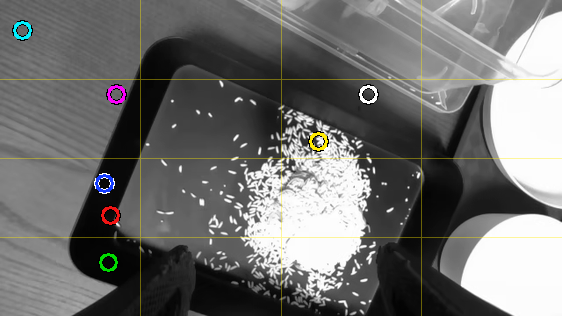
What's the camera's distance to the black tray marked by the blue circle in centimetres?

21.5 centimeters

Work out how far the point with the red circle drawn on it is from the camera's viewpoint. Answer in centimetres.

23.6 centimeters

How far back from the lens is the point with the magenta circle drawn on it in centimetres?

23.8 centimeters

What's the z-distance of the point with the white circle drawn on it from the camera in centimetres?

26.2 centimeters

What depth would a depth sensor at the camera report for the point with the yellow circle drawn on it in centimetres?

25.7 centimeters

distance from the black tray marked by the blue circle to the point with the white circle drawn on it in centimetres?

23.3 centimeters

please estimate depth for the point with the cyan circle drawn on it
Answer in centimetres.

22.7 centimeters

